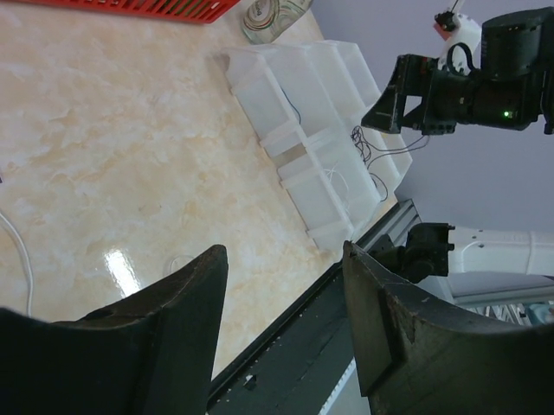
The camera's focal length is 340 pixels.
Input: Please report the distance between the lens and the spot at pixel column 500, row 28. No need to be exact. Tell me briefly.
Output: Somewhere near 34 centimeters.
Input: Farther one, the spot at pixel column 136, row 144 or the spot at pixel column 57, row 277? Tell me briefly.
Output: The spot at pixel column 136, row 144 is farther.
Input: What's the depth of the spot at pixel column 23, row 203 in this frame? No need to be exact. Tell me briefly.
Output: That's 28 centimeters.
Input: How far from the camera would you say the spot at pixel column 5, row 205 is? No need to be exact. Tell me briefly.
Output: It's roughly 27 centimeters from the lens.
Input: Depth of the spot at pixel column 356, row 157 from the viewer? No need to be exact. Tell me briefly.
Output: The spot at pixel column 356, row 157 sits about 56 centimeters away.
Input: From this vantage point, how far off is the spot at pixel column 325, row 32? No need to be exact. Tell me briefly.
Output: About 87 centimeters.
